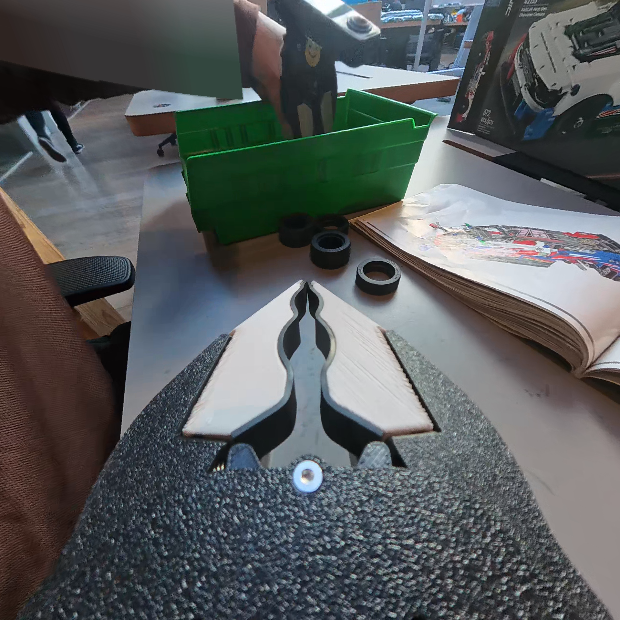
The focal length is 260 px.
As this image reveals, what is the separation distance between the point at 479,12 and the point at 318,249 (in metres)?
3.650

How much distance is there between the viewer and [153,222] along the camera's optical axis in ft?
1.213

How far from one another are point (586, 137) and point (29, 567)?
74.8 cm

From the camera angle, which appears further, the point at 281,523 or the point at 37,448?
the point at 37,448

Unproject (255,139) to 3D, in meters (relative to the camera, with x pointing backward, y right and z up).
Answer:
(-0.411, -0.085, 0.269)

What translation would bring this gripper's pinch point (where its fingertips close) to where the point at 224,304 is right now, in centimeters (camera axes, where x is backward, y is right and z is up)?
(-10.2, -8.3, -0.8)

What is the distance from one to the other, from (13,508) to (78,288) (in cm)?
23.6

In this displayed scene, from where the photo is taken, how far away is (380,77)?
2.311 feet

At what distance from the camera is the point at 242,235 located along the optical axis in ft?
1.034

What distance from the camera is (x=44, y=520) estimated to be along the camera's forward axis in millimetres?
169

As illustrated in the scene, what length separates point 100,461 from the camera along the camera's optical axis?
0.740ft

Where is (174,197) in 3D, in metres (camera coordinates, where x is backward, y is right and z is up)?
(-0.420, -0.218, 0.182)

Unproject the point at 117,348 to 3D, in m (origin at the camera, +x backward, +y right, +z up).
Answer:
(-0.344, -0.255, -0.052)

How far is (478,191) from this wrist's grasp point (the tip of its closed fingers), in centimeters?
35.3

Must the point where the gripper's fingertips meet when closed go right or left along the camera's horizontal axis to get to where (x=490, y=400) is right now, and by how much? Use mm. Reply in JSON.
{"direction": "right", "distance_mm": 125}

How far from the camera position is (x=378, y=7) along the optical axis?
2247 mm

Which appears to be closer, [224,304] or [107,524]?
[107,524]

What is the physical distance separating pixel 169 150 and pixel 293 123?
127.70 inches

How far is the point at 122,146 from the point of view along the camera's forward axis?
2.995m

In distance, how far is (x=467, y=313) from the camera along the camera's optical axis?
232 millimetres

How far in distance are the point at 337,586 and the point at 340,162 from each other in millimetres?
326

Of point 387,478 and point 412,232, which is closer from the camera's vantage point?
point 387,478

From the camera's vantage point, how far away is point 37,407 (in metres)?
0.184

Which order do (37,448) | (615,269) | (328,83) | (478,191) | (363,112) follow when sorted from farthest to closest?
(363,112), (478,191), (328,83), (615,269), (37,448)

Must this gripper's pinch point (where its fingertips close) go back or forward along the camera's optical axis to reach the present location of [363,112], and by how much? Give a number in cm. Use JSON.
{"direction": "forward", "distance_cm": 25.3}

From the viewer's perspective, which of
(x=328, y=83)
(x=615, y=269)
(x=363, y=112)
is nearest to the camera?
(x=615, y=269)

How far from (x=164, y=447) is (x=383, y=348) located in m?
0.068
